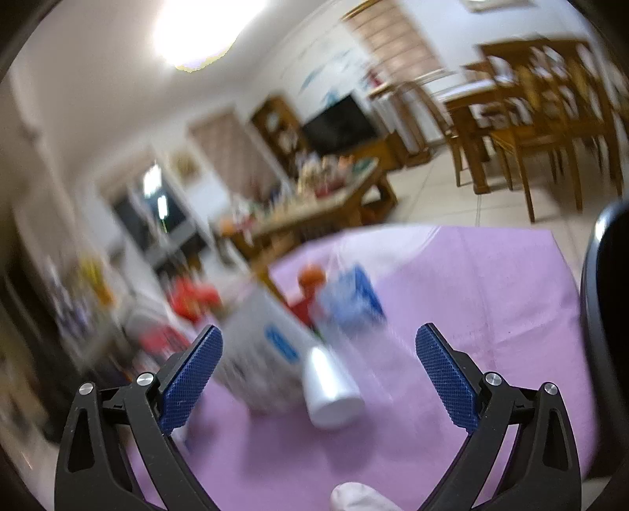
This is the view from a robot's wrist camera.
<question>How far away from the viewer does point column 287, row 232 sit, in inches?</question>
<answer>83.8 inches</answer>
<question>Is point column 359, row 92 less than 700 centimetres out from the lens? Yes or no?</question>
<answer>yes</answer>
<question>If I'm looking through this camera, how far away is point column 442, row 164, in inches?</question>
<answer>90.4 inches</answer>
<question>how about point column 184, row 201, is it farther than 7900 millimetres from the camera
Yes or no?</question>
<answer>no</answer>
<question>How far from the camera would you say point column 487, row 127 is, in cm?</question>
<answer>128.7 centimetres</answer>
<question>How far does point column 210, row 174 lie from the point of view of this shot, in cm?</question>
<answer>349.9 centimetres</answer>
